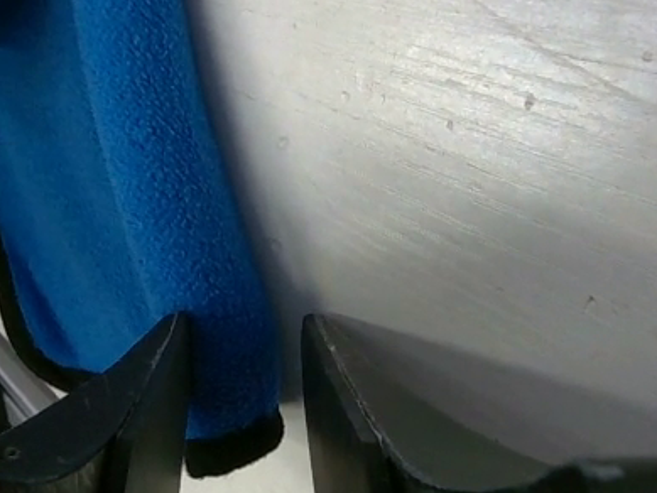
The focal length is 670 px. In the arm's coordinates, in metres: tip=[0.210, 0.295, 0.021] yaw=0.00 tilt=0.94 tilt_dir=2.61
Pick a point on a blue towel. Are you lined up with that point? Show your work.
Blue towel: pixel (103, 139)
Spot straight below the gripper: (245, 330)
Gap right in the image ≈ -0.037 m
Gap up in the image ≈ 0.037 m
Image right, in the arm's axes = (cos(yaw), sin(yaw)) = (cos(0.00), sin(0.00)) = (1.000, 0.000)
Image up, in the arm's axes = (-sin(yaw), cos(yaw)) = (0.000, 1.000)
Move = gap right · image right + gap up · image up = -0.037 · (1.000, 0.000) + 0.037 · (0.000, 1.000) = (-0.037, 0.037) m
Target = tip + move = (0.210, 0.295) + (-0.037, 0.037) = (0.173, 0.332) m
Distance to move = √((-0.037)² + 0.037²) = 0.052 m
Lined up (within 0.02 m)? 0.052 ≥ 0.02, so no
